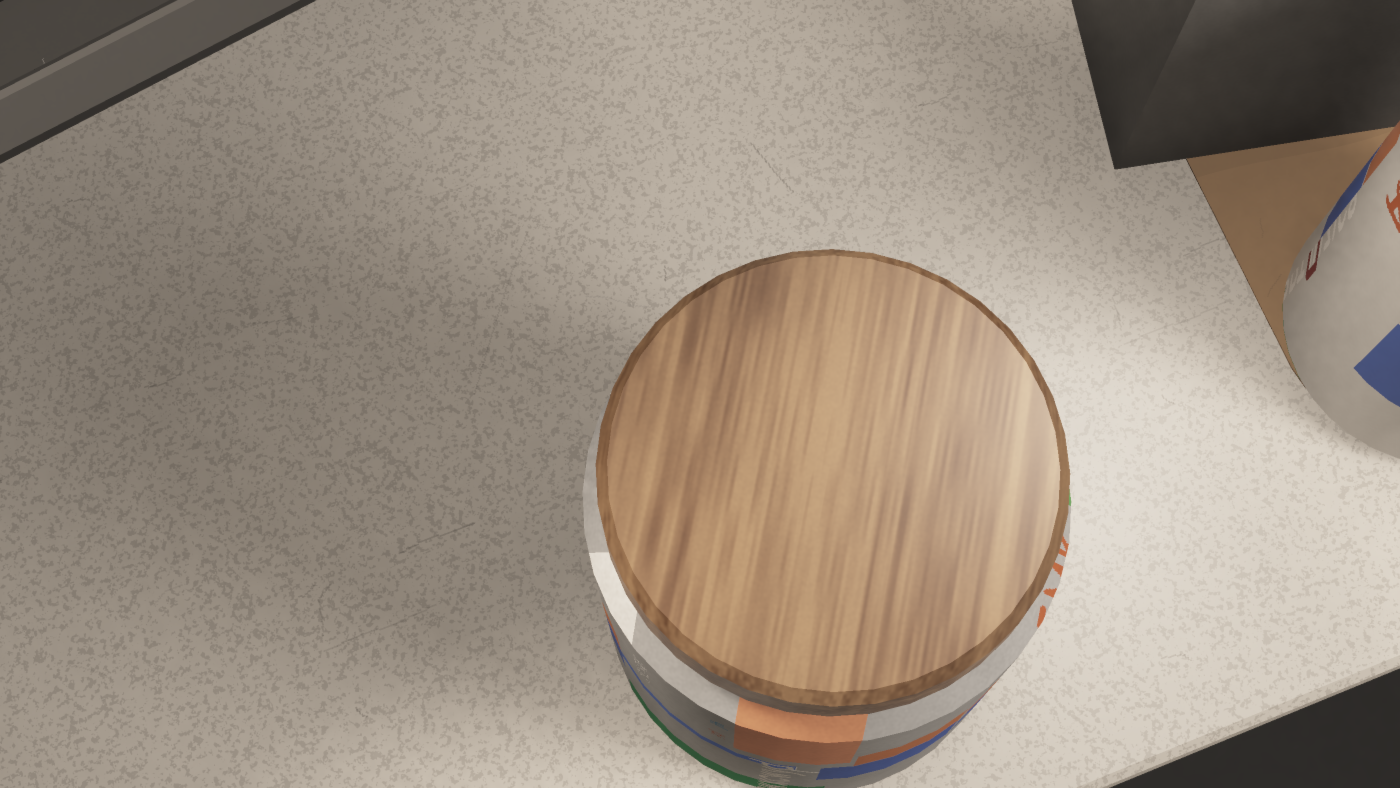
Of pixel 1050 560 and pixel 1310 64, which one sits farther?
pixel 1310 64

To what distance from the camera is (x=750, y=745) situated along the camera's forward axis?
1.090 feet

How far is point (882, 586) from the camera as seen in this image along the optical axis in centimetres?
30.0

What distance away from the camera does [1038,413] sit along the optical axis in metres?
0.31

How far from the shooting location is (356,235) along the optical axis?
17.23 inches

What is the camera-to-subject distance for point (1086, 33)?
0.45 m

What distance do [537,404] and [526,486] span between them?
0.02 meters

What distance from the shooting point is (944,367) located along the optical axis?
311 millimetres

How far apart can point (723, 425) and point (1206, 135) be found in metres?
0.18

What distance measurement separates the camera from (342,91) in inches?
17.69

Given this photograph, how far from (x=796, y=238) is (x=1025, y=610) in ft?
0.52

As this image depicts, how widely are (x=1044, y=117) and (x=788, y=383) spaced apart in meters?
0.16

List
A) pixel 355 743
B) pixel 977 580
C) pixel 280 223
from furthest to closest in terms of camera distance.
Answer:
1. pixel 280 223
2. pixel 355 743
3. pixel 977 580

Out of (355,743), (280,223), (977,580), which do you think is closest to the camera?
(977,580)

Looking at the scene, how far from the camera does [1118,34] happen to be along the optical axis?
0.42m

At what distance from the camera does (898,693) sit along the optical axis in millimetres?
296

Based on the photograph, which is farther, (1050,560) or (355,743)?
(355,743)

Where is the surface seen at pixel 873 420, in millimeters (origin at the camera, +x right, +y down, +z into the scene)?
(29, 4, 308)

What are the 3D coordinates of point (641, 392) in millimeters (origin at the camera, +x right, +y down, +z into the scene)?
(-10, 0, 310)

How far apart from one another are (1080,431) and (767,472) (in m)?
0.14

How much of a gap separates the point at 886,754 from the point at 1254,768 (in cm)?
107.2

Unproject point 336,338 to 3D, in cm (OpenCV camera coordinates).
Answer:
(-8.4, -1.3, 43.0)
